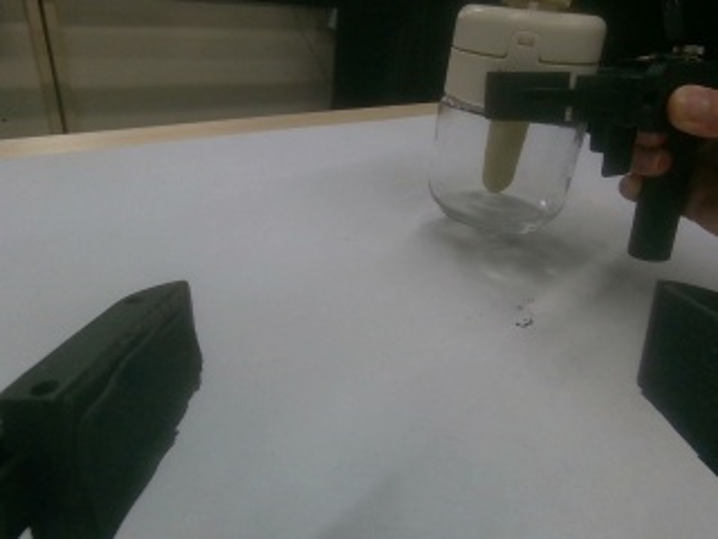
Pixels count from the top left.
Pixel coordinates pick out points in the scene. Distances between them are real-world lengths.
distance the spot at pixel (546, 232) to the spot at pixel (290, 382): 23.8 centimeters
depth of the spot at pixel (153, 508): 15.0 centimeters
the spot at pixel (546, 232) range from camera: 35.4 centimeters
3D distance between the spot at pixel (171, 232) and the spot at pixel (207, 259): 3.6 centimeters
